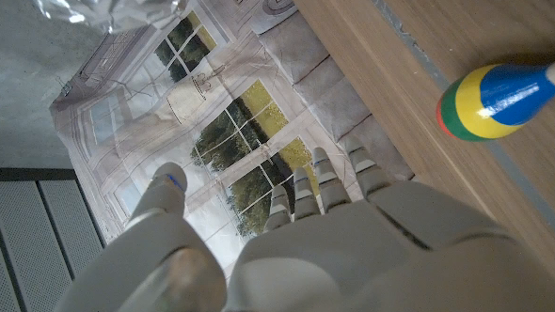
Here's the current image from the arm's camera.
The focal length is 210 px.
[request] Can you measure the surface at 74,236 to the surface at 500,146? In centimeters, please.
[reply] 167.7 cm.
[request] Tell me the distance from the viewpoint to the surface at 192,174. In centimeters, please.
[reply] 56.3 cm.
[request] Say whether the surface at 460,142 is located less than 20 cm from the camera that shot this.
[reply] No.
